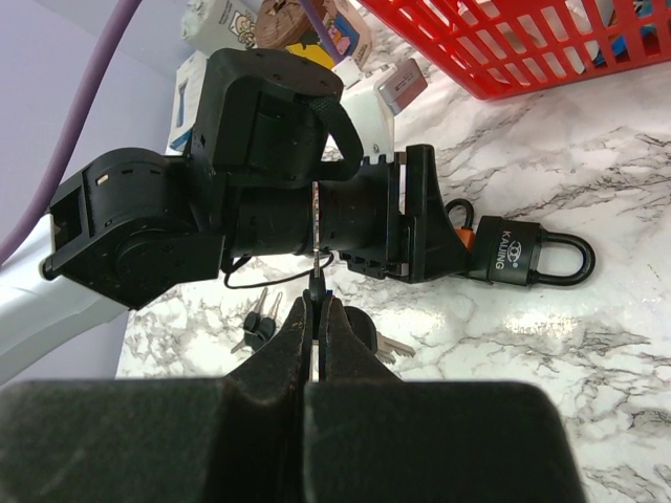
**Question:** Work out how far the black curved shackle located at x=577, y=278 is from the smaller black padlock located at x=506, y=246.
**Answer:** ~5.5cm

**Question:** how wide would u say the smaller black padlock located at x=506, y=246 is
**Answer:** ~4.8cm

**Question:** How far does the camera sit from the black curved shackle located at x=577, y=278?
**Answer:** ~30.3cm

